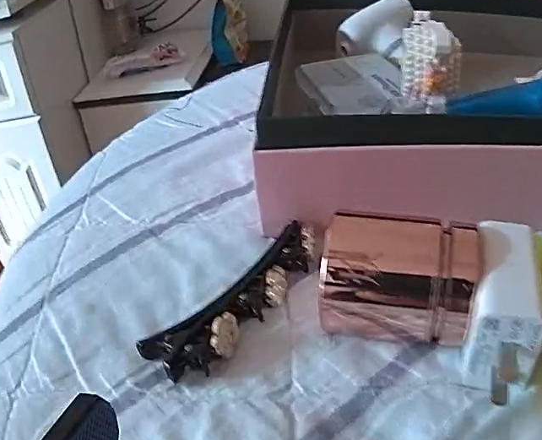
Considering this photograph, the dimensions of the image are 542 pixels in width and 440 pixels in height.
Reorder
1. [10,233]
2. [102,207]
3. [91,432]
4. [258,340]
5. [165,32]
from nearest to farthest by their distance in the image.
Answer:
[91,432]
[258,340]
[102,207]
[10,233]
[165,32]

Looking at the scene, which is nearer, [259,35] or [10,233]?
[10,233]

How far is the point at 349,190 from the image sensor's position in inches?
8.78

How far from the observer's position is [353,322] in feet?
0.570

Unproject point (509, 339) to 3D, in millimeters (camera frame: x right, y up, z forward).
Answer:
(74, -37, 148)

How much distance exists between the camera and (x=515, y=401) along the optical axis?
0.511 ft

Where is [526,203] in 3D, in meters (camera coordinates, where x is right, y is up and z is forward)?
(0.116, 0.009, 0.218)

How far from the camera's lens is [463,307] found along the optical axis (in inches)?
6.33

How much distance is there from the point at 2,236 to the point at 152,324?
121.5 cm

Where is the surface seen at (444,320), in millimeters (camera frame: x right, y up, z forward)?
(58, -34, 165)

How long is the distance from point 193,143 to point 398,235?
175mm

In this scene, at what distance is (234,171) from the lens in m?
0.286

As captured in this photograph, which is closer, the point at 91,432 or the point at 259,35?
the point at 91,432

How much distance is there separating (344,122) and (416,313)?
8.5cm

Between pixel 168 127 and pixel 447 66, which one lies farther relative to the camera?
pixel 168 127

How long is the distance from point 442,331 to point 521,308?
32 millimetres

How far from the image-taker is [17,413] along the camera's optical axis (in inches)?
6.73

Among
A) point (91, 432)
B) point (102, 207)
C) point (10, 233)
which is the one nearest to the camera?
point (91, 432)

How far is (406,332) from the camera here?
0.174m

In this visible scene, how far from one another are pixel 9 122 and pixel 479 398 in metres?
1.099

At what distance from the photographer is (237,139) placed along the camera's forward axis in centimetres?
31.4

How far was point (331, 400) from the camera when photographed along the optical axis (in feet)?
0.548

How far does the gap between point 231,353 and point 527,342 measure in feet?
0.341
